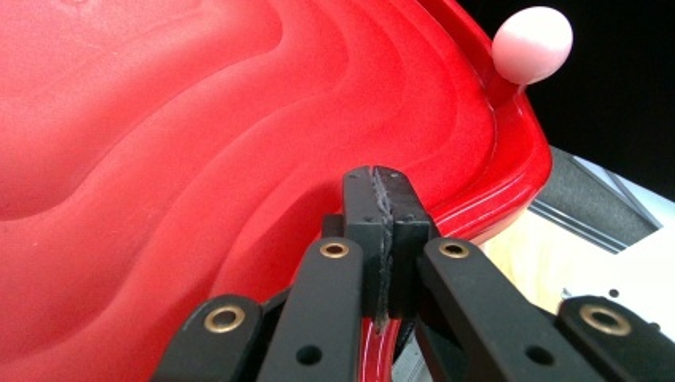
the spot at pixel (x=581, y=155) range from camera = 1.287 metres.
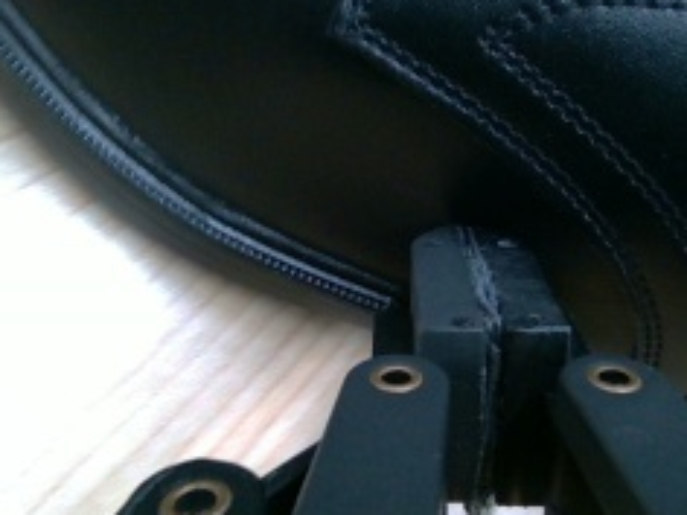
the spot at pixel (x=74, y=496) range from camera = 0.107 metres.
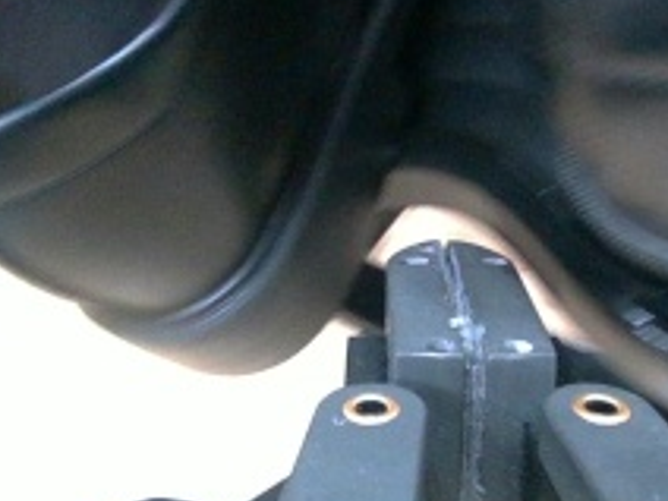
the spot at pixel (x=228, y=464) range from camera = 0.283 metres.
